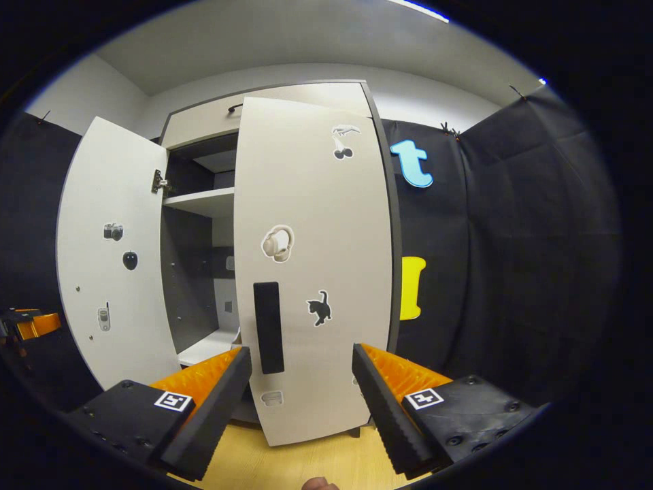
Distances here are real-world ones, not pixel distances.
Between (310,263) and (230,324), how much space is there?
0.517 m

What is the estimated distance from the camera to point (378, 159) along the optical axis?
37.9cm

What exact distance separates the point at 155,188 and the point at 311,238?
14.53 inches

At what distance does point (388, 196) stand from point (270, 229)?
0.220 metres

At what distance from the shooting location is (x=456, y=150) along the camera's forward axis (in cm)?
98.9

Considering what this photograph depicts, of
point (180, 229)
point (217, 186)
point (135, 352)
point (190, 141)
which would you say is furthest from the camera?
point (217, 186)

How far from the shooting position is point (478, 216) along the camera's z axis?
899 mm

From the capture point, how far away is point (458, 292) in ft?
3.070

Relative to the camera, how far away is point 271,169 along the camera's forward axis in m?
0.316

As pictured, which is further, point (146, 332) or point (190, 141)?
point (190, 141)

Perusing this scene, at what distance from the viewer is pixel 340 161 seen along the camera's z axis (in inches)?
14.00

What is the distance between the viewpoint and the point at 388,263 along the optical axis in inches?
14.55

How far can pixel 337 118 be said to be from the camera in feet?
1.194

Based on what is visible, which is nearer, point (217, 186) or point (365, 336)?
point (365, 336)

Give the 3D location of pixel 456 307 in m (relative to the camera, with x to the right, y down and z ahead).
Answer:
(0.672, 0.347, 0.932)

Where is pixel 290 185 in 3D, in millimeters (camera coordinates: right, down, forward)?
(-55, -106, 325)

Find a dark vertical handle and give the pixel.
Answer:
[268,327]

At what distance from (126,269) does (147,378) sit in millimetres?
266
